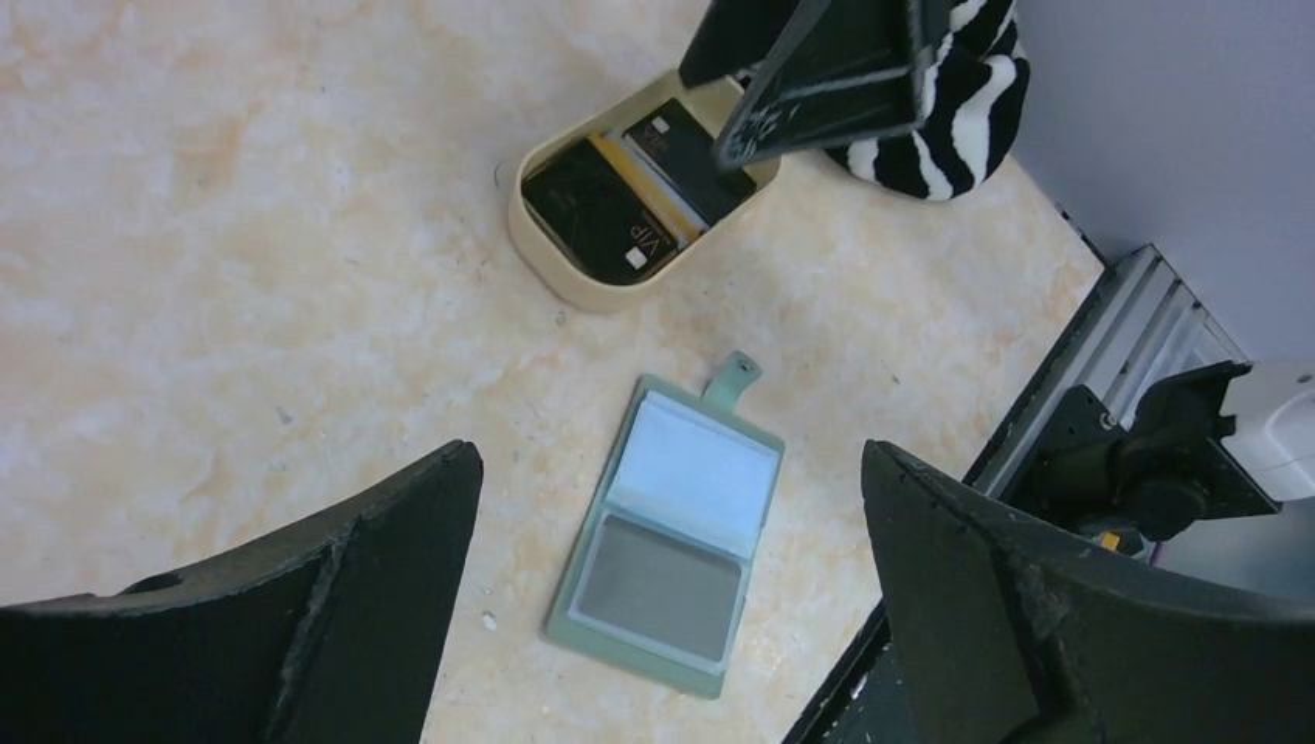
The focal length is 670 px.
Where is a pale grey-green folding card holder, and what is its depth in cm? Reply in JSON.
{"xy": [655, 582], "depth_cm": 36.7}
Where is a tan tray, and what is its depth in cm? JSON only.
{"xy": [554, 267], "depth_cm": 37.8}
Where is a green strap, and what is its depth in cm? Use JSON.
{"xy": [742, 371], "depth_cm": 40.6}
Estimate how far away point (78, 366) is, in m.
0.305
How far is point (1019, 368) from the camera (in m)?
0.538
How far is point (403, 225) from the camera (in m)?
0.382
